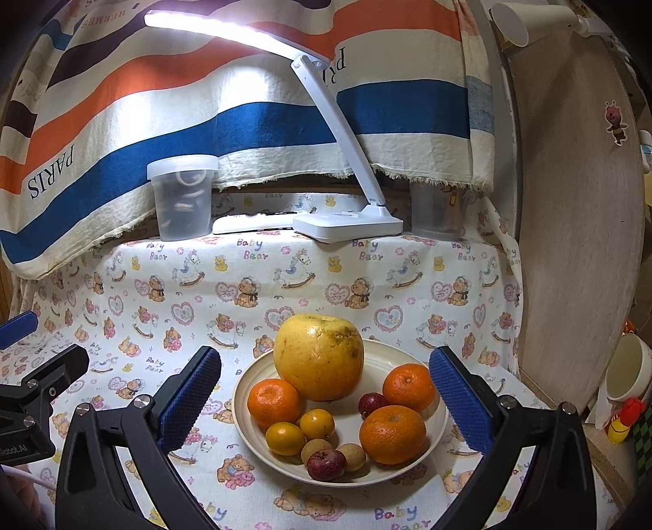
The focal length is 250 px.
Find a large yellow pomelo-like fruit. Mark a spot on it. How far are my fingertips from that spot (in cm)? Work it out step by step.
Where the fingertips would meet: pixel (328, 343), depth ≈ 12.9 cm
Large yellow pomelo-like fruit: pixel (318, 350), depth ≈ 19.9 cm
Ahead = object depth - fingertip depth = 19.9 - 12.9 = 7.0 cm
Right of the fingertips ≈ -0.8 cm
Down from the fingertips ≈ 2.6 cm
Total distance = sqrt(ahead^2 + right^2 + down^2) = sqrt(7.0^2 + (-0.8)^2 + 2.6^2) = 7.5 cm
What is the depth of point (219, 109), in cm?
26.6
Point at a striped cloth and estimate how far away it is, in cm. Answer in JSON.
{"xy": [234, 100], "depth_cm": 25.4}
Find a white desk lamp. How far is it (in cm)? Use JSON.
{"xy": [374, 221], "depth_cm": 29.1}
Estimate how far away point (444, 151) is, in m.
0.216
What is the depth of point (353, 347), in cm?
21.2
